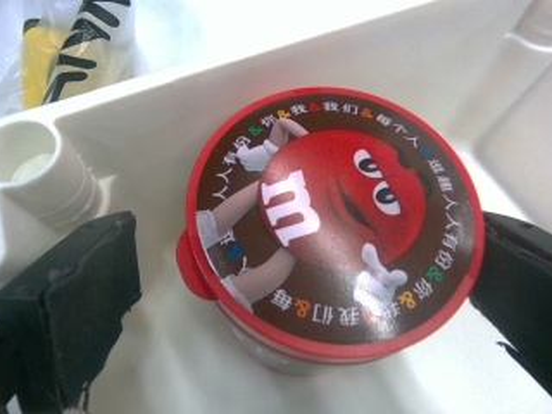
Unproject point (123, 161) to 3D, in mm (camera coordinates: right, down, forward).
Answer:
(-41, -12, 99)

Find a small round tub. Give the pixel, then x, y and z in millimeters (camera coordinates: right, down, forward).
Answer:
(335,226), at (12, 4, 76)

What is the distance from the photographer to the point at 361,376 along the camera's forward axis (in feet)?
0.436

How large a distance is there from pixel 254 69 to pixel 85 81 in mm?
68

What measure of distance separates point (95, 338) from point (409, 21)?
113 mm

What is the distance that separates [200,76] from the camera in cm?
9.0

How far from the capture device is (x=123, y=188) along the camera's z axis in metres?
0.106

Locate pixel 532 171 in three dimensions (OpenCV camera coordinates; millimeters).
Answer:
(109, -15, 161)

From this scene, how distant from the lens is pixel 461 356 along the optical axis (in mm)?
138

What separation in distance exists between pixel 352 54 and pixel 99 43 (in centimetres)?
9.5

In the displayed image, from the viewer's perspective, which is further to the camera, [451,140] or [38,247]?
[451,140]

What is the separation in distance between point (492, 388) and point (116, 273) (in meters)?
0.134

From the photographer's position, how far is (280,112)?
90mm

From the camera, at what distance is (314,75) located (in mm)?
107

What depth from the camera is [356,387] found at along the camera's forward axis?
0.131 meters

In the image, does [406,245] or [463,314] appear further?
[463,314]

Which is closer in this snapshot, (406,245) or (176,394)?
(406,245)

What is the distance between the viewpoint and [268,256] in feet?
0.241
